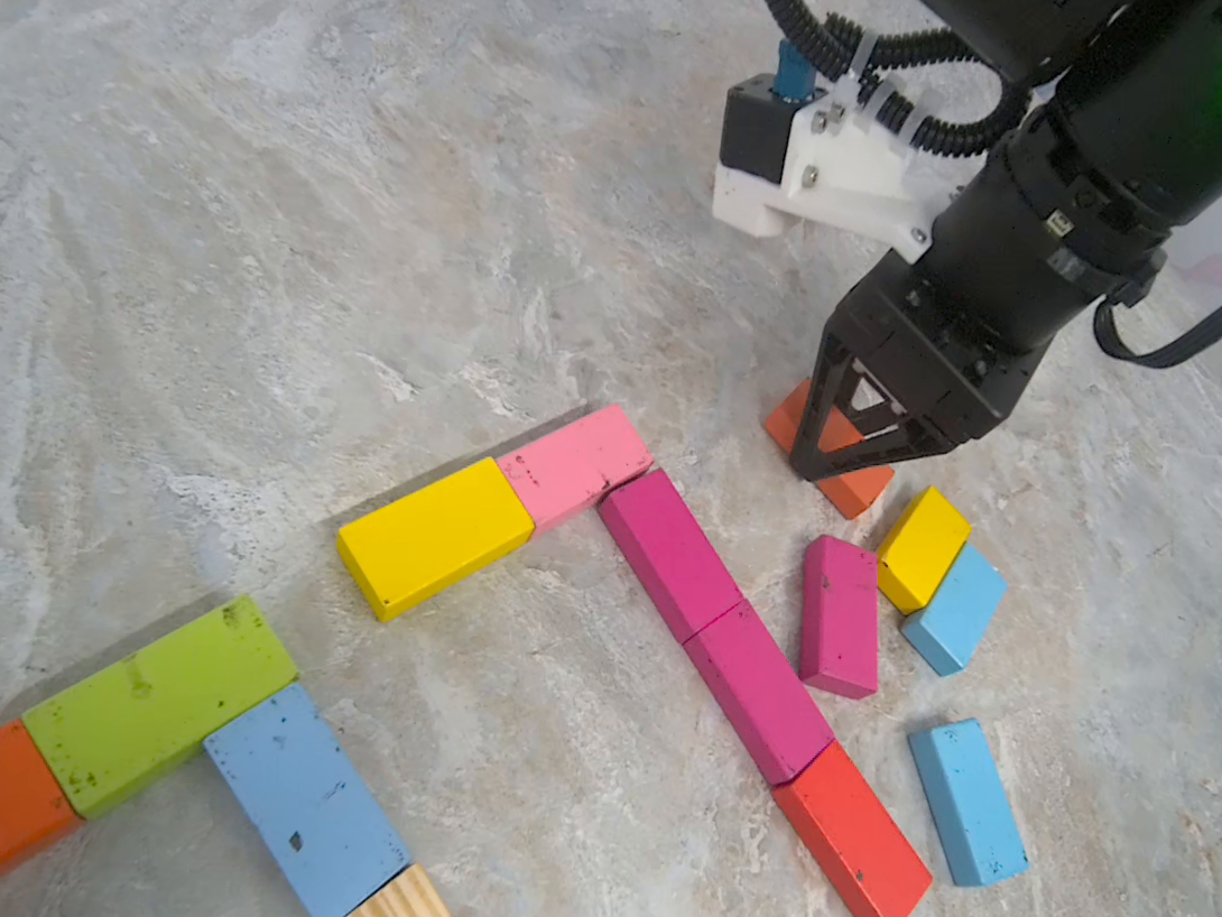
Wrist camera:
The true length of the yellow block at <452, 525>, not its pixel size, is 5.8 centimeters.
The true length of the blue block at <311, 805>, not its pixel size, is 5.8 centimeters.
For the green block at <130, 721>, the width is 3.0 centimeters.
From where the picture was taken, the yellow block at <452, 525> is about 25.0 centimeters away.
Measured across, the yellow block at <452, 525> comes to 3.1 centimeters.
